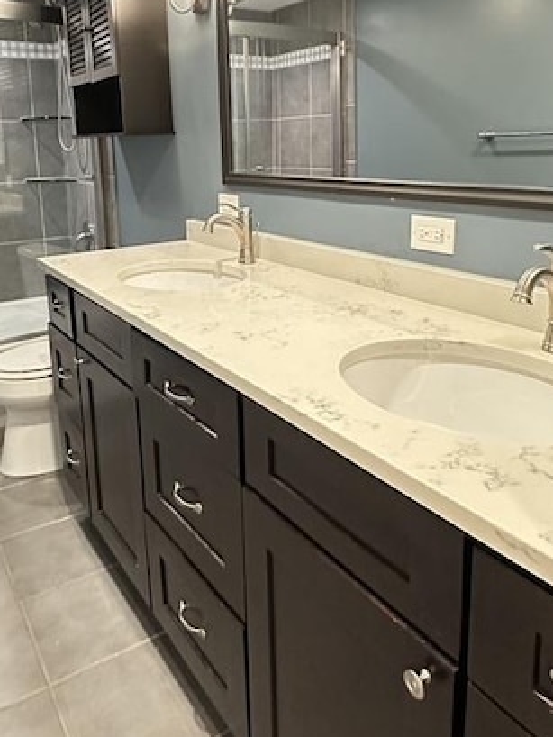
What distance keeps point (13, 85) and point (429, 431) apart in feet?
11.0

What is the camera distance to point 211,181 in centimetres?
217

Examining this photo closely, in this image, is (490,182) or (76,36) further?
(76,36)

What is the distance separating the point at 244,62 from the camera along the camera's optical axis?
1847 millimetres

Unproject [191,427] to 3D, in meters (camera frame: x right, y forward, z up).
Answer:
(-0.18, 1.28, -0.11)

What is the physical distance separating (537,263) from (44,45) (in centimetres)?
315

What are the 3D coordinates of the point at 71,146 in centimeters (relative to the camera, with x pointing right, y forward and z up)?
(-118, 326, 129)

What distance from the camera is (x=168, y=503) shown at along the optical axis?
57.5 inches

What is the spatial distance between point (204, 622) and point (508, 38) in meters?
1.40

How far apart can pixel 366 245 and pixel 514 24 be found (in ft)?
2.08

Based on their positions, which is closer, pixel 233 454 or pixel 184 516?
pixel 233 454

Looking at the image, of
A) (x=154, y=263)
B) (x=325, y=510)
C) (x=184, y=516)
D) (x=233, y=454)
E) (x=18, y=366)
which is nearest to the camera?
(x=325, y=510)

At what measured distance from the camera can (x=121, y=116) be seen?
2264 mm

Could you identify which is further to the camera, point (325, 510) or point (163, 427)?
point (163, 427)

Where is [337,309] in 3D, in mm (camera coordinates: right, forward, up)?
(143, 1428, 155)

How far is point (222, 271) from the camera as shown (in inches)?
75.2

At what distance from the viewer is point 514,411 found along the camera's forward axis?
1.13m

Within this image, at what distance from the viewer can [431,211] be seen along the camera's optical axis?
1404 mm

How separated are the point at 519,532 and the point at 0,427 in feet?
9.01

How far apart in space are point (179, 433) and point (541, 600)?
0.83 m

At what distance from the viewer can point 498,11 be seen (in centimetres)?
118

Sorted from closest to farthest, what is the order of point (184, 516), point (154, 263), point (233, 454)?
1. point (233, 454)
2. point (184, 516)
3. point (154, 263)

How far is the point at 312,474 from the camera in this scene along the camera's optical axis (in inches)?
37.3
